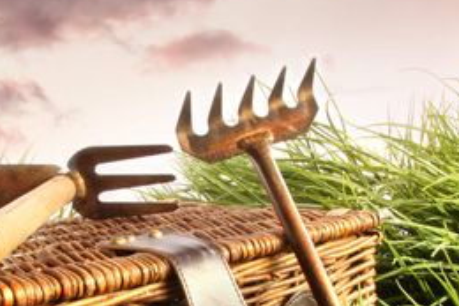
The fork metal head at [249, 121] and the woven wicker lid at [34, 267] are 23.8 cm apart.
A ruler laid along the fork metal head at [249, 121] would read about 10.2 cm.
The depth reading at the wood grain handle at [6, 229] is 84.7 cm.
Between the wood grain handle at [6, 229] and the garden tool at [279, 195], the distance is 23.0 cm.
